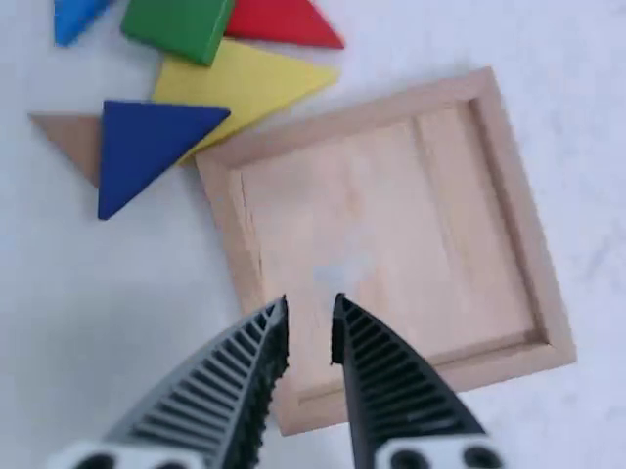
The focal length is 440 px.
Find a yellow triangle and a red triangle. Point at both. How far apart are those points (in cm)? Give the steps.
Yellow triangle: pixel (239, 89), depth ≈ 17.2 cm
Red triangle: pixel (284, 21), depth ≈ 17.1 cm
Difference in the image plane ≈ 3.1 cm
Depth difference = 17.2 − 17.1 = 0.1 cm
Straight-line distance = √(difference in the image plane² + depth difference²) = √(3.1² + 0.1²) = 3.1 cm
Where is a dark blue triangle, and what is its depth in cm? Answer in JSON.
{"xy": [147, 146], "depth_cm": 17.2}
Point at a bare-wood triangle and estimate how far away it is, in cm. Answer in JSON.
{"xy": [65, 138], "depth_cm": 17.8}
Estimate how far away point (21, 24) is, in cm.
18.6
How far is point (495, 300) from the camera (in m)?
0.176
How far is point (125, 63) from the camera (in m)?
0.184
